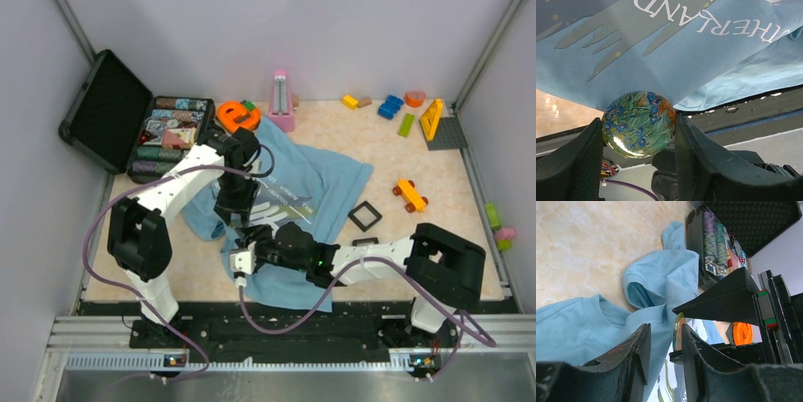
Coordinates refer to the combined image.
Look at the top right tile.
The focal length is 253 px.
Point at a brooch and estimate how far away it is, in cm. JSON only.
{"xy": [639, 129], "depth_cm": 13.3}
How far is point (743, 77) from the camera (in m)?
0.30
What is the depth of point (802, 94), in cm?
35.3
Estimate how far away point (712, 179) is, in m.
0.07
